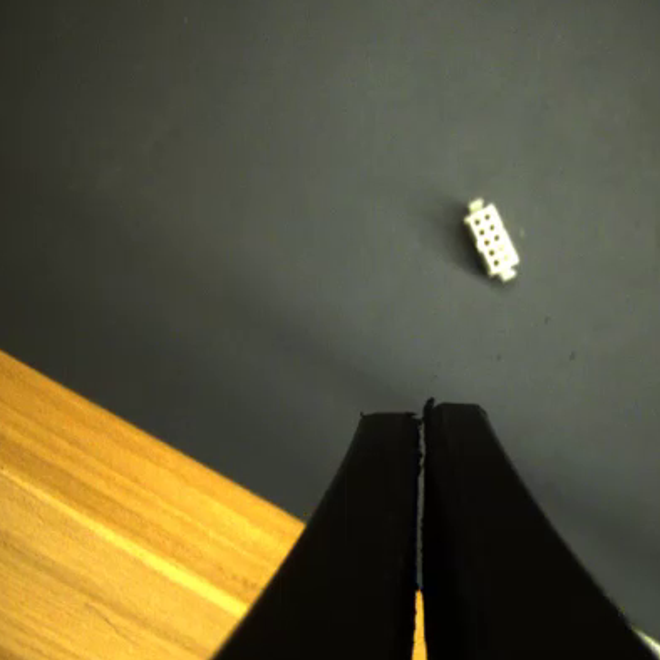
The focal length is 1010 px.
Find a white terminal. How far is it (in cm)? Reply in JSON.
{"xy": [498, 252], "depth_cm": 31.5}
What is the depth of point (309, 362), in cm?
33.7
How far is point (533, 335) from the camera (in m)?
0.334
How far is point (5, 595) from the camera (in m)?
0.347
